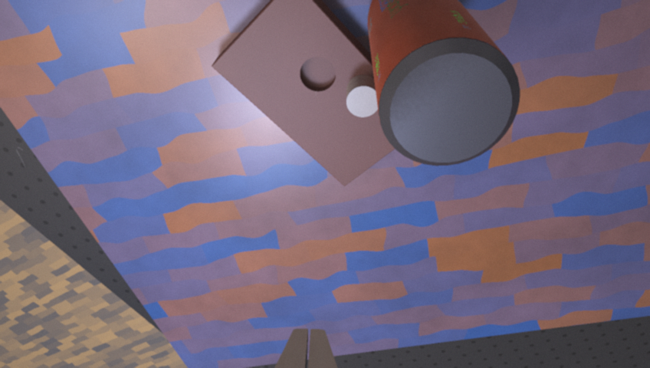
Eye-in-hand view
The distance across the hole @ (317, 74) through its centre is 2.3 centimeters.
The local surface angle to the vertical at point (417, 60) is 46°.
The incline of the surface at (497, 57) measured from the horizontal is 46°.
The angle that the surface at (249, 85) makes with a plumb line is 90°.
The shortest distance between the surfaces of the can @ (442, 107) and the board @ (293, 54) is 0.6 centimeters.
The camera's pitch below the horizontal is 55°.
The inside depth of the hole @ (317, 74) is 0.7 centimeters.
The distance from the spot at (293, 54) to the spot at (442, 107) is 13.5 centimeters.
